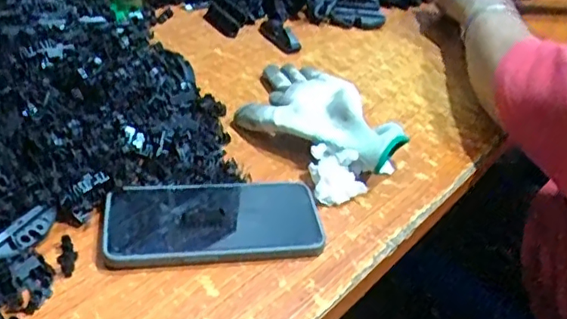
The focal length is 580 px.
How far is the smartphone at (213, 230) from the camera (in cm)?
44.6
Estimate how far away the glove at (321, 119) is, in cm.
56.0
